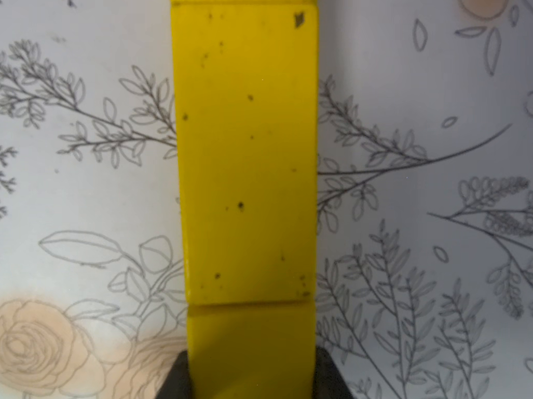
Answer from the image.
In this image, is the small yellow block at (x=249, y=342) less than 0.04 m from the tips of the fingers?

yes

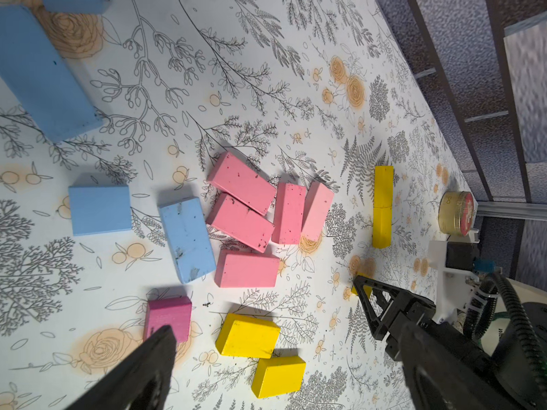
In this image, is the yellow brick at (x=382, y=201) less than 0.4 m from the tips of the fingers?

yes

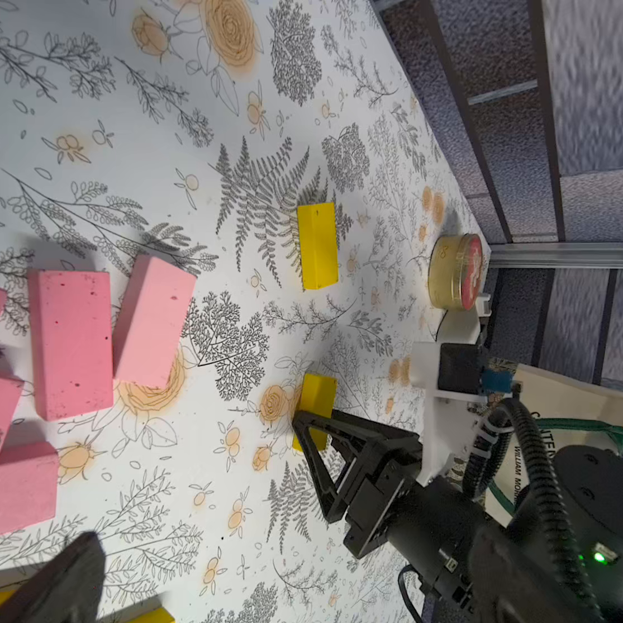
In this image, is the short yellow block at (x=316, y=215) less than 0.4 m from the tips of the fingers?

yes

